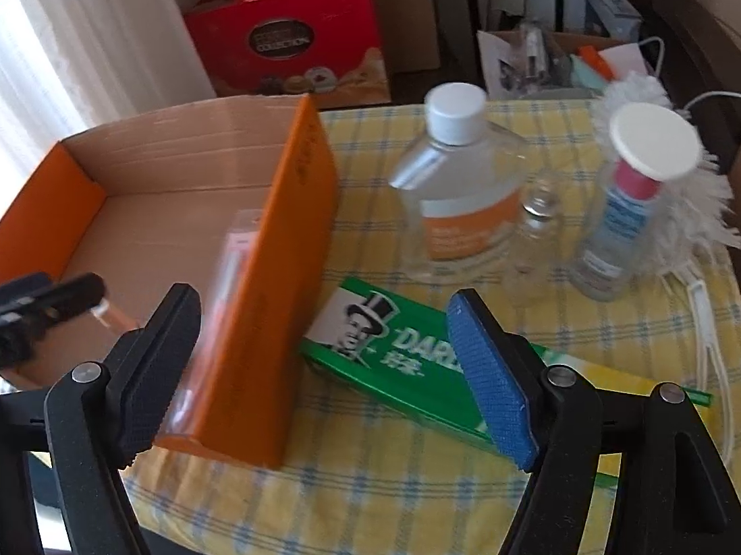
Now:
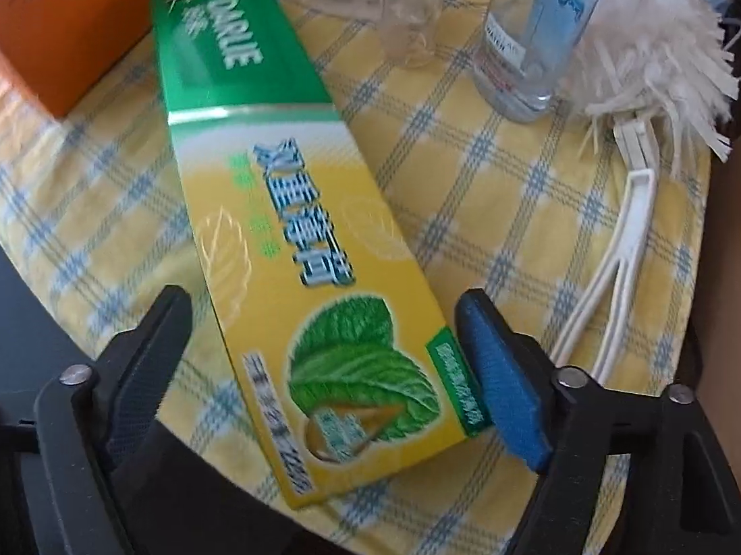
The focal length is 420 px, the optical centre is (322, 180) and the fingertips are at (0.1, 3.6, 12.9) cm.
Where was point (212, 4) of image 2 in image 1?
[398, 343]
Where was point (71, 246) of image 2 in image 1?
[383, 554]
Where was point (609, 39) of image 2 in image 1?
[658, 223]
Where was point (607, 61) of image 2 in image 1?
[662, 240]
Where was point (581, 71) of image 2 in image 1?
[648, 254]
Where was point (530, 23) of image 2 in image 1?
[622, 255]
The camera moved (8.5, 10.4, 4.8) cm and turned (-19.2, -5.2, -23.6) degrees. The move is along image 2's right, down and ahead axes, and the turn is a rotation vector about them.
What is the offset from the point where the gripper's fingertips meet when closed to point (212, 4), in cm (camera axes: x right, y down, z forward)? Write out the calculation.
Match in image 1: (398, 343)
Lens distortion: too large to triangulate
Depth by eye ≈ 17.0 cm
Right of the camera ≈ -4.9 cm
Down from the camera ≈ -7.8 cm
From the fingertips = (right, down, depth) − fingertips = (-4.9, -7.8, 17.0) − (0.1, 3.6, 12.9) = (-5.0, -11.4, 4.1) cm
Between the fingers? no
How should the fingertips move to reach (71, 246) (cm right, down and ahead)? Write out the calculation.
Match in image 1: (383, 554)
Lens distortion: significant, but it mostly cancels in the depth
Without the rotation = (383, 554) rotated by (19.2, 5.2, 23.6) degrees = (305, 358)
Disparity in x = 305 − 71 = 234 px
Pixels from centre = 305 − 322 = -17 px
Depth = (focal length × move right − pixels from centre × move ahead) ÷ disparity = (420 × 8.5 − (-17) × 4.8) ÷ 234 = (3570 − (-81.6)) ÷ 234 = 3651.6 ÷ 234 = 15.6 cm
Right of the camera ≈ -10.8 cm
Down from the camera ≈ 2.9 cm
From the fingertips = (right, down, depth) − fingertips = (-10.8, 2.9, 15.6) − (0.1, 3.6, 12.9) = (-10.9, -0.7, 2.7) cm
Between the fingers? no
